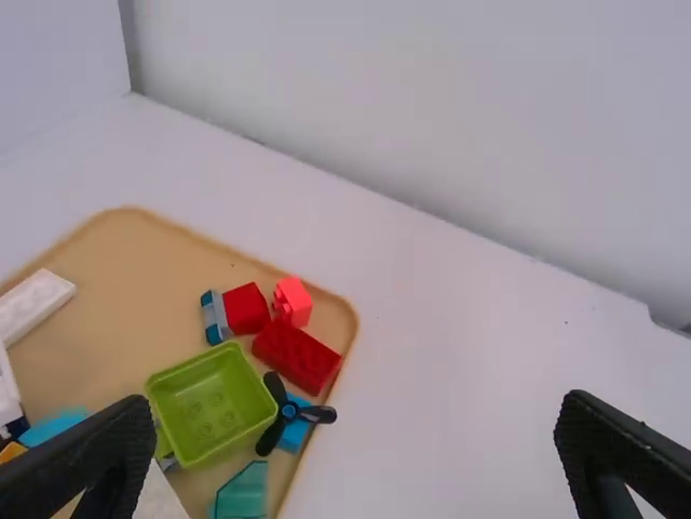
[request] Determine if the end effector, advanced 8 cm along its pointing direction, would still be short of the green block @ x=211, y=402. Write 1 for yes and 0 for no.
[reply] 1
[request] Is the green block @ x=211, y=402 to the gripper's left or to its right?
[reply] left
[request] How far does the hand need to go straight ahead to be even with the black propeller @ x=287, y=413? Use cm.
[reply] approximately 14.8 cm
[request] so is the black propeller @ x=287, y=413 left of the tool tip or what
Write 1 for yes and 0 for no.
[reply] 1
